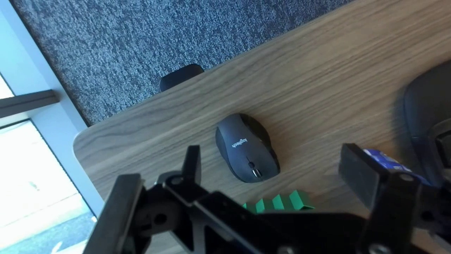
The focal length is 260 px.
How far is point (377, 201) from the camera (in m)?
0.091
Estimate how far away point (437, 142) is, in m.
0.312
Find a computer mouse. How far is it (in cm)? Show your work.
Location: (243, 141)
Opposite edges: (231, 114), (260, 181)
Size in the image = sqrt((260 - 231)**2 + (181 - 114)**2) = 73 px
Real size ~ 9.8 cm
Depth = focal length * real size / size in the image = 260 * 9.8 / 73 = 34.9 cm
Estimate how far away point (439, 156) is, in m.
0.315
